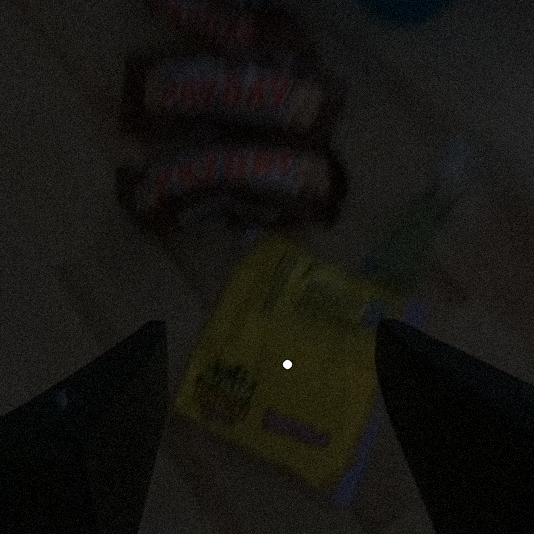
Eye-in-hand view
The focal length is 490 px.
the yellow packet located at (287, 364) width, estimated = 7 cm
